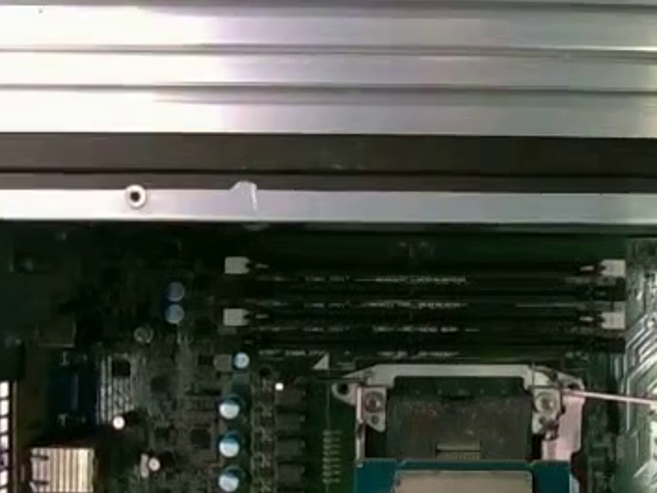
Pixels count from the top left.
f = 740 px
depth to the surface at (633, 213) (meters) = 0.150
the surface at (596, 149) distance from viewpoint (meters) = 0.150
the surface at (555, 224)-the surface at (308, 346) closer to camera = surface at (555, 224)
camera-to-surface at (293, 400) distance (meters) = 0.299
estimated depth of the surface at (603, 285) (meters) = 0.284
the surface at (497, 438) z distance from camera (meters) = 0.292
